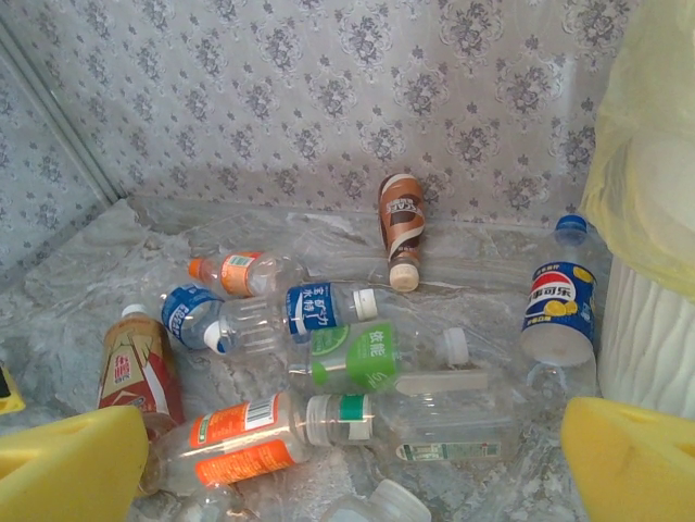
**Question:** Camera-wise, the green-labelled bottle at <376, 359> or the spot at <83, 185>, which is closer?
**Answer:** the green-labelled bottle at <376, 359>

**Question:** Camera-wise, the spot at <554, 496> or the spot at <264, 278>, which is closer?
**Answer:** the spot at <554, 496>

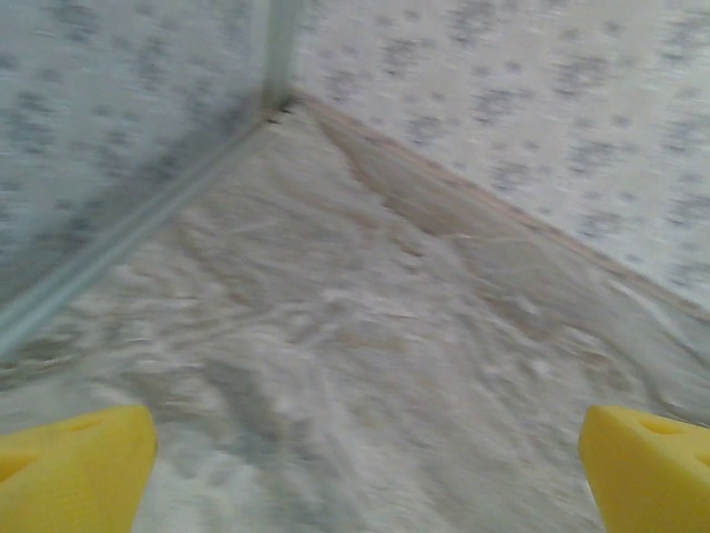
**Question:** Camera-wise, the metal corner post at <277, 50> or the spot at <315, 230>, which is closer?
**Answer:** the spot at <315, 230>

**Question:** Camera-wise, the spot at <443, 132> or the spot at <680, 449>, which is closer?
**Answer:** the spot at <680, 449>

